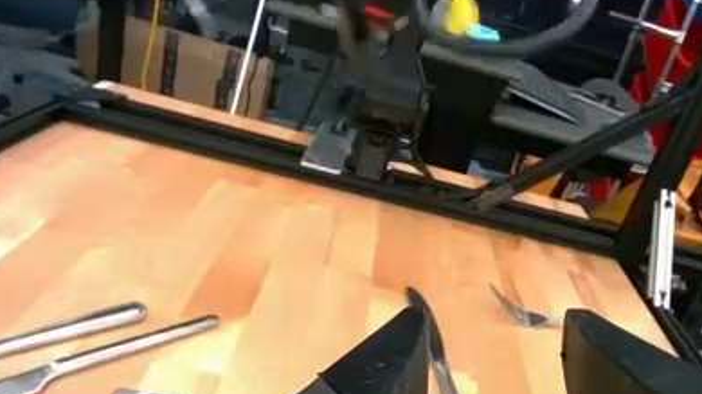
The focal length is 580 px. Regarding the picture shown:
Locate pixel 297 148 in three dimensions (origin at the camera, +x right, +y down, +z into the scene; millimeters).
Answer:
(-66, -62, 781)

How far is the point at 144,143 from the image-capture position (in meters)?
0.730

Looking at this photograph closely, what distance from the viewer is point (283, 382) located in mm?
410

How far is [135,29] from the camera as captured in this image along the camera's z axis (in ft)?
9.516

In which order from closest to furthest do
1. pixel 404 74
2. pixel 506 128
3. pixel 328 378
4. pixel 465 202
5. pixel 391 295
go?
pixel 328 378
pixel 391 295
pixel 404 74
pixel 465 202
pixel 506 128

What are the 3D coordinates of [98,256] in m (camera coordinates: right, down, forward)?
(-0.203, 0.049, 0.501)

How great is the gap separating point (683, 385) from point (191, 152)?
0.711 m

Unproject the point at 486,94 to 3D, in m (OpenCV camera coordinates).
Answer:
(0.241, -0.180, 1.016)

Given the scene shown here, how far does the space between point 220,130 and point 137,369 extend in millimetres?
439

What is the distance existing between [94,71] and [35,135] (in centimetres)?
276.3

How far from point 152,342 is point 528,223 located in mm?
492

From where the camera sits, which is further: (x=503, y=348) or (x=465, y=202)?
(x=465, y=202)

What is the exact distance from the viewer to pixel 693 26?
6.468 feet

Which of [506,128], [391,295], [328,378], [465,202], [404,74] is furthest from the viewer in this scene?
[506,128]

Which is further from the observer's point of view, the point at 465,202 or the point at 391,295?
the point at 465,202

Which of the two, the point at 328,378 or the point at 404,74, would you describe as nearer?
the point at 328,378

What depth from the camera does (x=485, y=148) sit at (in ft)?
3.515

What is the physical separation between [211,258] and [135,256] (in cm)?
6.1

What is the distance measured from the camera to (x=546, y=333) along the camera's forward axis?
21.02 inches

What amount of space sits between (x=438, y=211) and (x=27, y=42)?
3.119 meters

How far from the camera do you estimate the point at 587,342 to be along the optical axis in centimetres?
8.1

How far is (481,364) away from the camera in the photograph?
0.473 metres

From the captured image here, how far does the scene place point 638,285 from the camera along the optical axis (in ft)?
2.230
